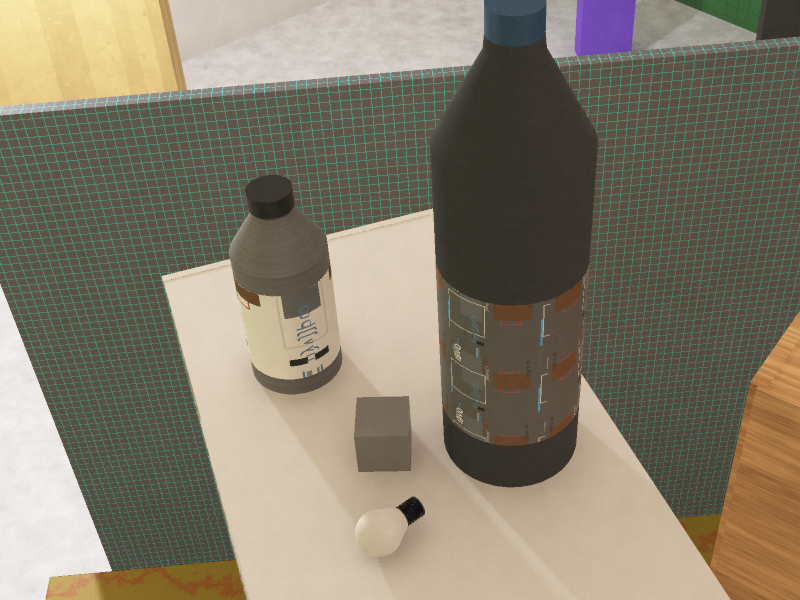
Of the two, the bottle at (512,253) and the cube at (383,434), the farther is the cube.
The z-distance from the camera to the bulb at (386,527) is 653 mm.
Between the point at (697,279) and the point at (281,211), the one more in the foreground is the point at (281,211).
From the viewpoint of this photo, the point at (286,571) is 665 mm away.
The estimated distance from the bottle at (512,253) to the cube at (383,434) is 176 mm.
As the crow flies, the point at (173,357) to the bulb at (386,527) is 901 mm.
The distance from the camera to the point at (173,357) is 1500 mm.
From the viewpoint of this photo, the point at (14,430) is 2726 mm away.
